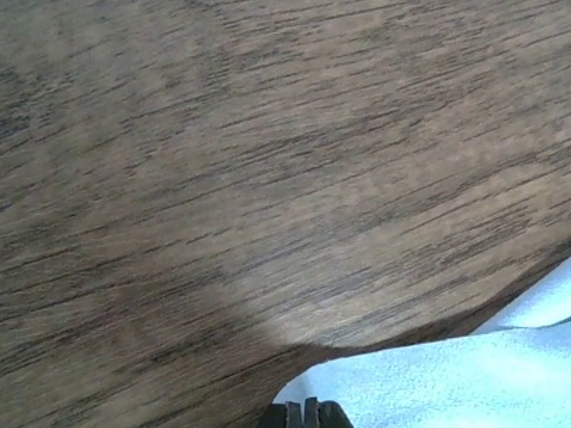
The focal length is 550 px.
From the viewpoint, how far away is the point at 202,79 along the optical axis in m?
0.097

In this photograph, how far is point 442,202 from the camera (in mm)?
111

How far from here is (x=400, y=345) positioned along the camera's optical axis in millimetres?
110

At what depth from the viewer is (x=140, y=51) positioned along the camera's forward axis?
3.69 inches

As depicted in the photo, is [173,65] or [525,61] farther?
[525,61]

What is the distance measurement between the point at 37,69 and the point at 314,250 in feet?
0.185

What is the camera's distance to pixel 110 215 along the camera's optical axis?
93mm

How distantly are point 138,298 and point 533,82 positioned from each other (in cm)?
9.2

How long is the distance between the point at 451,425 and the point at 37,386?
0.079 m

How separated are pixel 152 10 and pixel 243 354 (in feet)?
0.204

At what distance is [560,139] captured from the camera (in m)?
0.119

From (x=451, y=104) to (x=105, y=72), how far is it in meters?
0.066

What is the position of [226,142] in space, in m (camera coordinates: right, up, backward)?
(-0.010, 0.013, -0.099)

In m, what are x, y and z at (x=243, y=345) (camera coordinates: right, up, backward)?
(-0.008, -0.024, -0.101)

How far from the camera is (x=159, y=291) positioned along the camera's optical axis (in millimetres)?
96

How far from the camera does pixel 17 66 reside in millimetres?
89

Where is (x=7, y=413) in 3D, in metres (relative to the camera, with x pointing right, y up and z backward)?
(-0.046, -0.033, -0.090)

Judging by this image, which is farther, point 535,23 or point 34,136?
point 535,23

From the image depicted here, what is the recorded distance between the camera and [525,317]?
4.56 inches

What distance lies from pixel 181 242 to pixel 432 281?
0.051m
